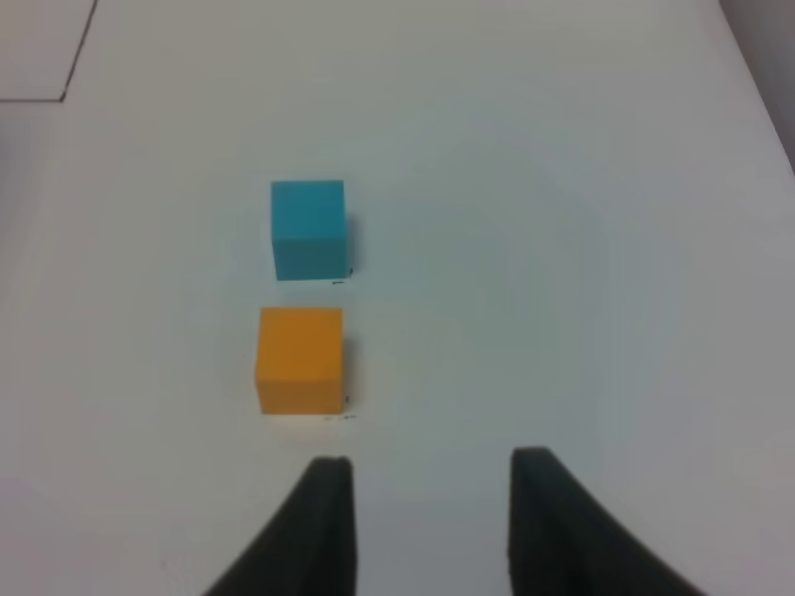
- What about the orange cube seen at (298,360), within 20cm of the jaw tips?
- no
